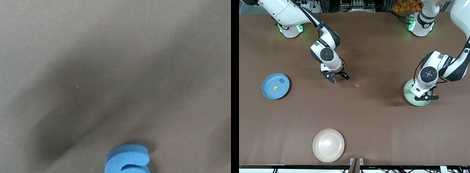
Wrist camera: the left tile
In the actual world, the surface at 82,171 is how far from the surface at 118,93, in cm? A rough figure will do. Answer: 5 centimeters.
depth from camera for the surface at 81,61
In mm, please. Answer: 159 millimeters.
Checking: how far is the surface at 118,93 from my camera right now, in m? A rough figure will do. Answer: 0.16 meters.
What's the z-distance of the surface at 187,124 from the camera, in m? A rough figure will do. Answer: 0.17 meters.
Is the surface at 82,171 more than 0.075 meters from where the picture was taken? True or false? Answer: True.
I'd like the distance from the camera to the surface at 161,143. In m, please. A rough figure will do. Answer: 0.17 meters.
